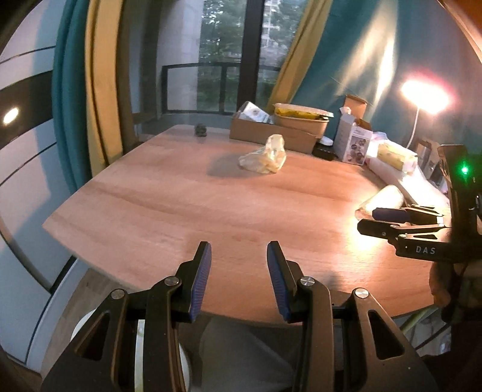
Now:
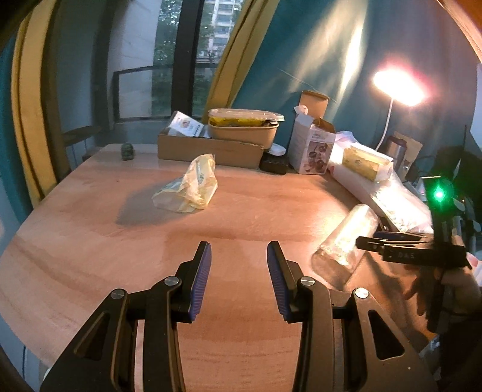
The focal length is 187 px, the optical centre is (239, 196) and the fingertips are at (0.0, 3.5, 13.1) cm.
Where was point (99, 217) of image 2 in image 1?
[189, 170]
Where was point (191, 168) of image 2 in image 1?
[269, 141]
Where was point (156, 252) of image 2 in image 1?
[244, 195]
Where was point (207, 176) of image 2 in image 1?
[279, 150]
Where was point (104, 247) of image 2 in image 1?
[199, 188]
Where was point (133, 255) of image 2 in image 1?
[226, 194]
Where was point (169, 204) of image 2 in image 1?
[251, 166]
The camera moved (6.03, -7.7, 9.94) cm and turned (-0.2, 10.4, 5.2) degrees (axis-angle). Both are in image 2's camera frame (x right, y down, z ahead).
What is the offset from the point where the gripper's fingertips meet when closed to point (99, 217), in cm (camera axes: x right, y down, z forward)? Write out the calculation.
Same point in image 1: (189, 170)
Lens distortion: too large to triangulate
Estimated depth: about 24.6 cm
Right of the camera: about -23.3 cm
Down from the camera: about 3.6 cm
From the fingertips = (right, down, depth) - fingertips = (-23.3, 3.6, 24.6) - (0.0, 3.5, 13.1) = (-23.3, 0.1, 11.5) cm
Would the fingertips close on that exact spot? no
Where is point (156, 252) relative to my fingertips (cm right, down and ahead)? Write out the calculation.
Same point in image 1: (244, 195)
Lens distortion: too large to triangulate
Estimated depth: about 21.9 cm
Right of the camera: about -10.9 cm
Down from the camera: about 7.4 cm
From the fingertips = (right, down, depth) - fingertips = (-10.9, 7.4, 21.9) - (0.0, 3.5, 13.1) = (-10.9, 3.9, 8.8) cm
Would the fingertips close on that exact spot? no
